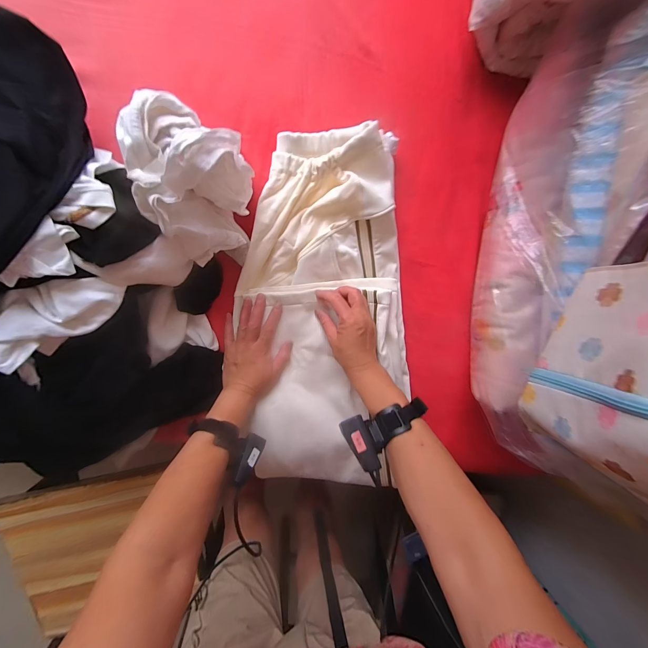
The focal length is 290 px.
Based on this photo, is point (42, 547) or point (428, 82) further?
point (42, 547)

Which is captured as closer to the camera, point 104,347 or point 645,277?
point 645,277

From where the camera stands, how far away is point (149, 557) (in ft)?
0.858

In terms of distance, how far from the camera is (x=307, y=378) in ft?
1.633

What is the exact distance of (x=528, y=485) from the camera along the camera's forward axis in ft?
2.749

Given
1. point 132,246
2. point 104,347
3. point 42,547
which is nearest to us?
point 132,246

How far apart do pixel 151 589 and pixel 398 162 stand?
0.609 m

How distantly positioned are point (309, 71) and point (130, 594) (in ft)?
2.127

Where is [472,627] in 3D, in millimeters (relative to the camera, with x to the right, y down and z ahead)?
(128, 263, 256)

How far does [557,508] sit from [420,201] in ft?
2.871

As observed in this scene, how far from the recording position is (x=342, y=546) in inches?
42.95

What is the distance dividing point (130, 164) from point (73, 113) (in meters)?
0.099

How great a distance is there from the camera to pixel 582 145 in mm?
327

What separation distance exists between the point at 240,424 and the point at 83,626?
0.231m

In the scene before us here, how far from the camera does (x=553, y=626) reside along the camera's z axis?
0.772 ft

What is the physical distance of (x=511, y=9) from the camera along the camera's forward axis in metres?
0.395

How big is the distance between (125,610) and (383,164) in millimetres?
553

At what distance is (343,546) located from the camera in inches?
42.93

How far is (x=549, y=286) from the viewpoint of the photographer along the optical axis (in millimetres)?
377

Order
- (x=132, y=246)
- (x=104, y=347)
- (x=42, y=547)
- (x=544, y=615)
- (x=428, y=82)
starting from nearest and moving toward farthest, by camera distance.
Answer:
(x=544, y=615)
(x=132, y=246)
(x=104, y=347)
(x=428, y=82)
(x=42, y=547)

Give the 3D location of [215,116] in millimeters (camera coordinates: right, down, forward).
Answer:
(-161, -309, 431)

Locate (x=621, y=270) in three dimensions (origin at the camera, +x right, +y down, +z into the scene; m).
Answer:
(0.282, -0.052, 0.277)

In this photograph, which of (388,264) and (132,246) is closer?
(132,246)
